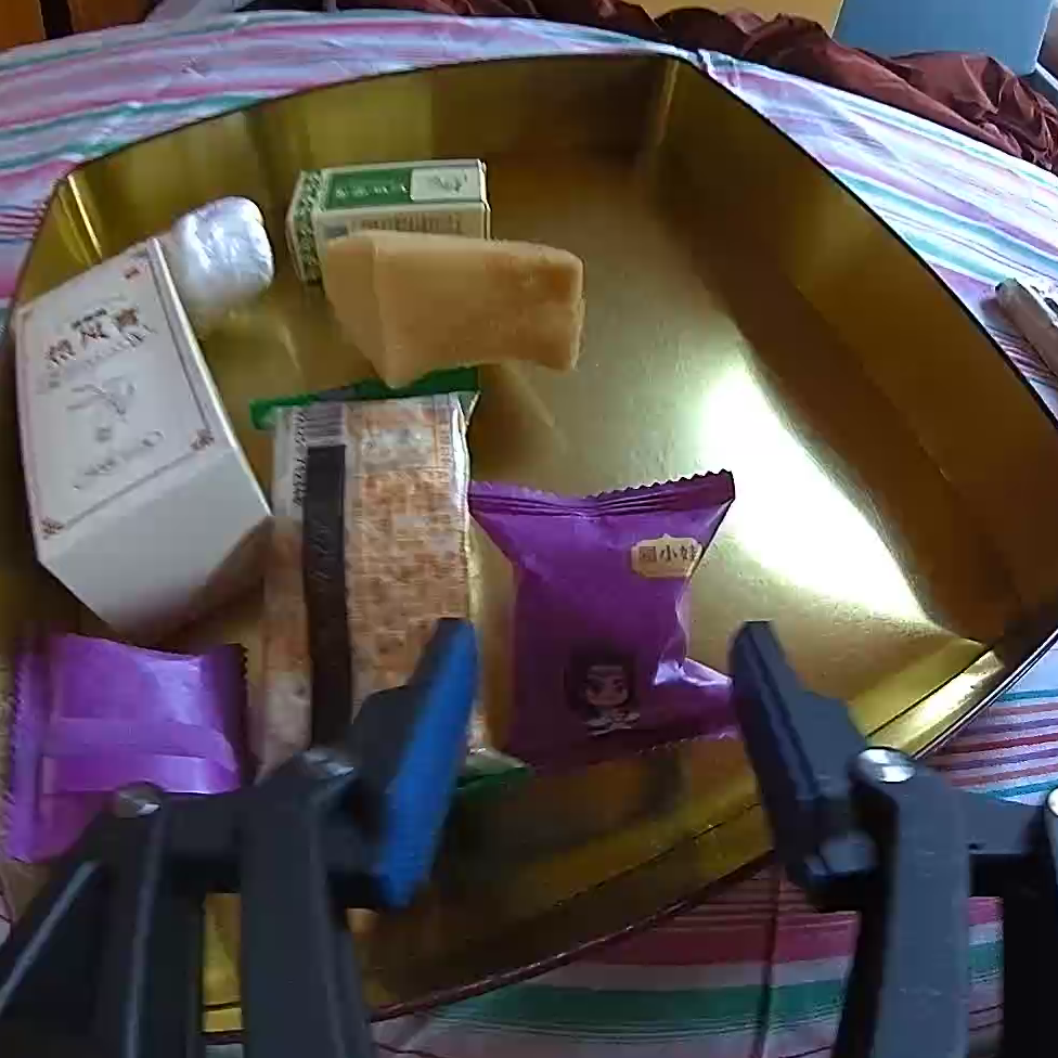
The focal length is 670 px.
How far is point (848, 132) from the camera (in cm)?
37.4
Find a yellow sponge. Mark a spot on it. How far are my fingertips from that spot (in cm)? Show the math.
Where the fingertips would meet: at (598, 633), depth ≈ 13.1 cm
Yellow sponge: at (421, 305), depth ≈ 16.0 cm
Forward = object depth − fingertip depth = 16.0 − 13.1 = 2.9 cm
Right of the fingertips ≈ -4.5 cm
Down from the fingertips ≈ -7.3 cm
Distance = √(forward² + right² + down²) = √(2.9² + (-4.5)² + (-7.3)²) = 9.1 cm
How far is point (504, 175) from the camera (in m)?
0.278
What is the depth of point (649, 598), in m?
0.120
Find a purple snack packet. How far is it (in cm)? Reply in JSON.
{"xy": [607, 682], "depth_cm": 12.0}
